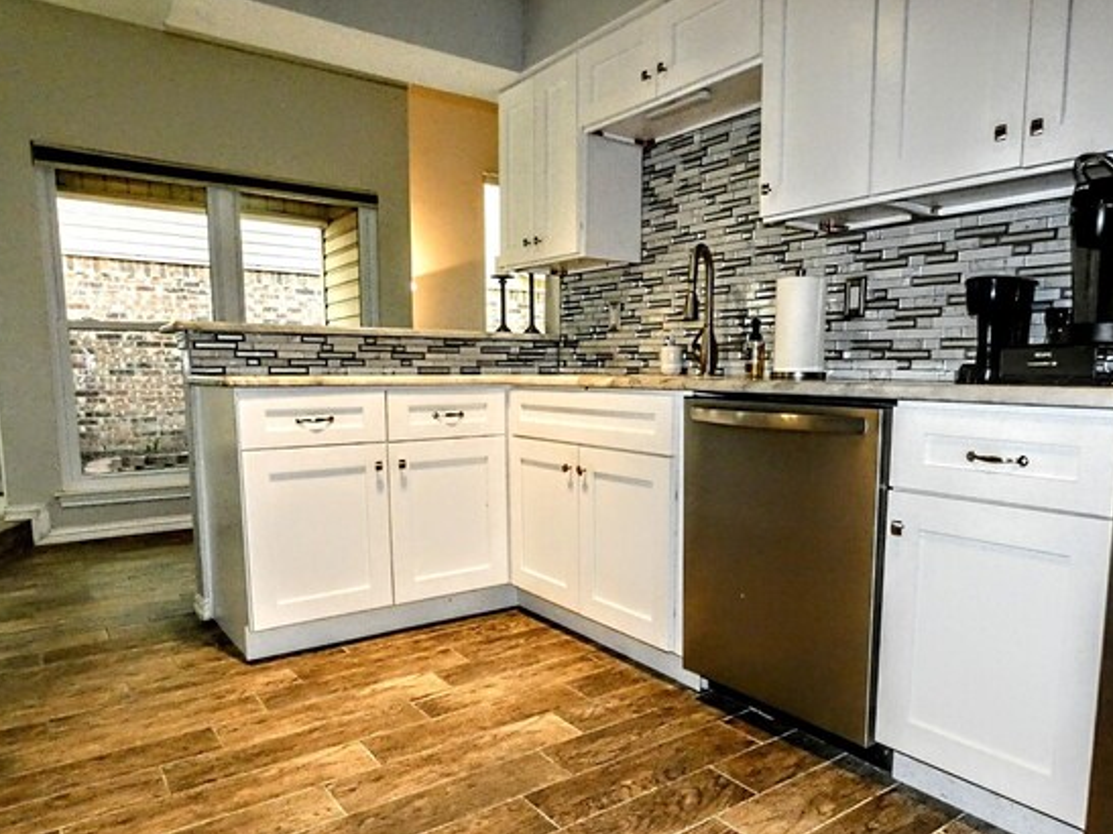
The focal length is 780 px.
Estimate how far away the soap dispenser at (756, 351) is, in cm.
248.2
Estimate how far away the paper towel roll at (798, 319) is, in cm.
221.6
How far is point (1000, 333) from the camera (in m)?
1.81
